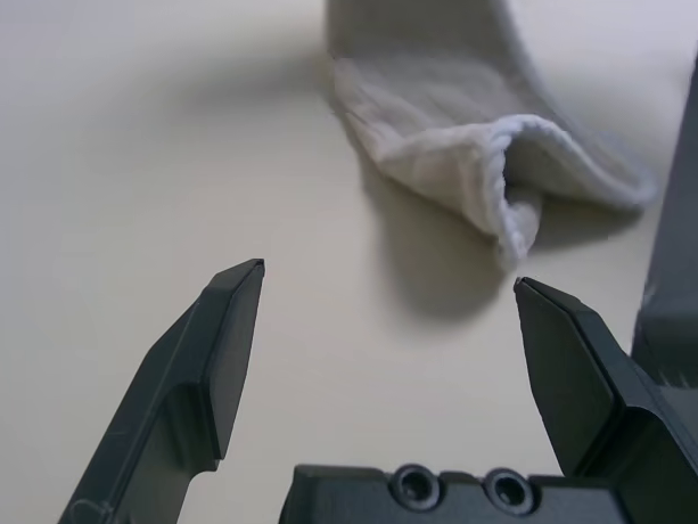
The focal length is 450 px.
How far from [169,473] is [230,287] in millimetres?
40

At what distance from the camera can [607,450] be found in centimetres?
8.2

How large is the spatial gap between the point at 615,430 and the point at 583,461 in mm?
11

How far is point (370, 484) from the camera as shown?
6.0 centimetres

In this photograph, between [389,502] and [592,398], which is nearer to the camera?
[389,502]

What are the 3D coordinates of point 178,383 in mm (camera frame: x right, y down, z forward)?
(-30, 21, 78)

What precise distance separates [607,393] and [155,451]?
0.078 m

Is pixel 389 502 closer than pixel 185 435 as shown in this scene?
Yes

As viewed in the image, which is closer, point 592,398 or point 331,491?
point 331,491

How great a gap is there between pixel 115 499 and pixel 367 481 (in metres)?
0.034

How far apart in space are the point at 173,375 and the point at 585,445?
78mm

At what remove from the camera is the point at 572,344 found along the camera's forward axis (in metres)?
0.094

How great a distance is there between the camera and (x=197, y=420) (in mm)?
83

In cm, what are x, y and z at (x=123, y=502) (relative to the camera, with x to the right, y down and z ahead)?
(-3.1, 3.3, 6.1)

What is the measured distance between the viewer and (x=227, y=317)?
0.310ft

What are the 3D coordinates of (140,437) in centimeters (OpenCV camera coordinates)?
(-3.2, 2.7, 6.9)

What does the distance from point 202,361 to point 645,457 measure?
0.080 metres

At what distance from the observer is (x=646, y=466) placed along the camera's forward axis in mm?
77

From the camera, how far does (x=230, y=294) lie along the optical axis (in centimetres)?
10.1

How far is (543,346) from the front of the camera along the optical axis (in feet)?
0.353

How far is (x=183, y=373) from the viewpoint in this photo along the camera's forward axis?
0.263ft
